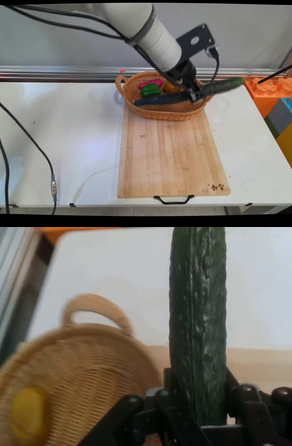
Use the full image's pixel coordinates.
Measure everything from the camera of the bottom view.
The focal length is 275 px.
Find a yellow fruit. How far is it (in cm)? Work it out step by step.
Position in the image: (28, 411)
Opposite edges: (10, 416), (49, 416)
Apparent span = 49 − 10 = 39 px
True span ≈ 5.3 cm
Distance from the camera = focal length × true span / apparent span = 275 × 5.3 / 39 = 37.4 cm
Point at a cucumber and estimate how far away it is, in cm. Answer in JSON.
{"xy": [198, 323], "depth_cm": 14.4}
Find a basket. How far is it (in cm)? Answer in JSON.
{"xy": [87, 373], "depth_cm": 42.3}
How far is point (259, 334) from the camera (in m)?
0.444
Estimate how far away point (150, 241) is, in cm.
56.1
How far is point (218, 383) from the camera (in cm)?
14.6
